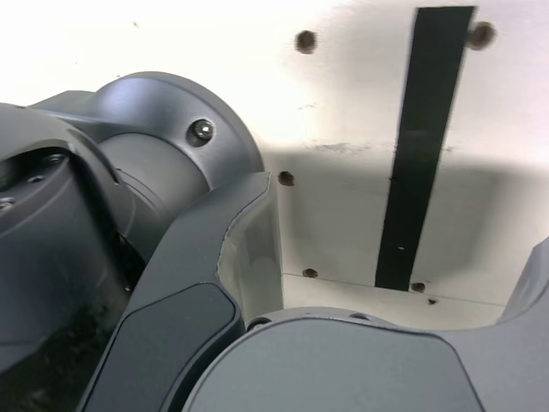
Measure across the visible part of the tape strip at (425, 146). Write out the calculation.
Actual size: about 2.0 cm
Endpoints: (397, 140), (441, 150)
Apparent size = sqrt((441 - 397)^2 + (150 - 140)^2) = 45 px
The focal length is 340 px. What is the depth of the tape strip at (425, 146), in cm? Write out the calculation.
Depth = focal length * actual size / apparent size = 340 * 2.0 / 45 = 15.1 cm
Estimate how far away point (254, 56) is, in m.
0.146
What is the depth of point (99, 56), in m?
0.165
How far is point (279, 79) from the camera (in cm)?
14.9
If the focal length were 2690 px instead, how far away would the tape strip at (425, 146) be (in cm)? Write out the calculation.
Depth = focal length * actual size / apparent size = 2690 * 2.0 / 45 = 119.6 cm
